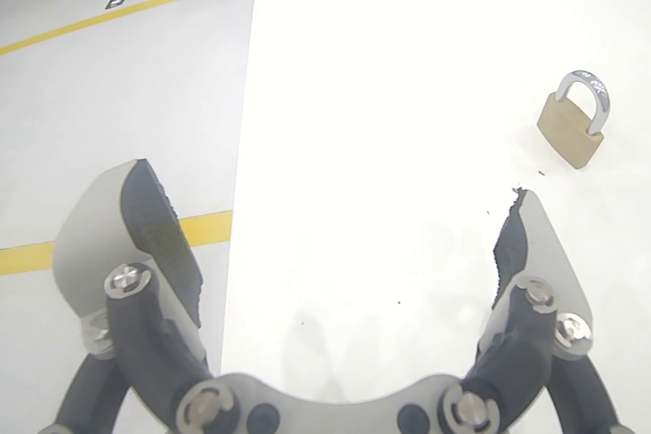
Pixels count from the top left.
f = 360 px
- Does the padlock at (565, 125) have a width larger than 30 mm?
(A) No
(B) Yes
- B
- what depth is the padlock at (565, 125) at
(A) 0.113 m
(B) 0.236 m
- B
